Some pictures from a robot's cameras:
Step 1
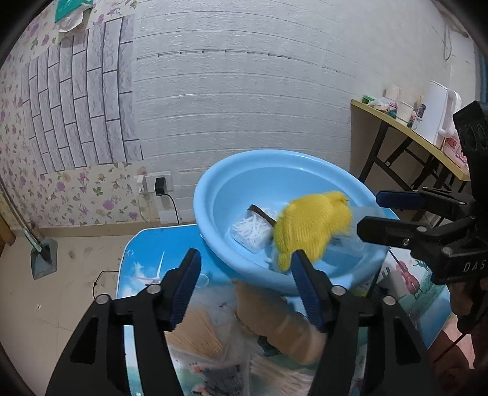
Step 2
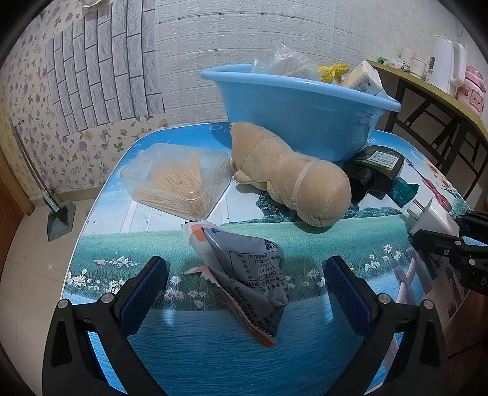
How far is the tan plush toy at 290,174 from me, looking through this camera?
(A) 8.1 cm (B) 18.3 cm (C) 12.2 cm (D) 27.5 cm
(C) 12.2 cm
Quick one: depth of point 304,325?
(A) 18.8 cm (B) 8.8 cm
(B) 8.8 cm
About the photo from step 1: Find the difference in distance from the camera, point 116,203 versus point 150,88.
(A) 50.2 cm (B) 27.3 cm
(B) 27.3 cm
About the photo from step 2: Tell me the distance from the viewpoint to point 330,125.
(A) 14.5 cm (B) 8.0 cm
(A) 14.5 cm
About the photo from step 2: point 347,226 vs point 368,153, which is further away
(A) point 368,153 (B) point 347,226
(A) point 368,153
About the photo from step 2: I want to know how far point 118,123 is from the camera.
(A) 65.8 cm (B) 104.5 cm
(A) 65.8 cm
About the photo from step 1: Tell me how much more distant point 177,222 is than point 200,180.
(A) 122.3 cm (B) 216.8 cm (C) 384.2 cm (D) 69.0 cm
(D) 69.0 cm
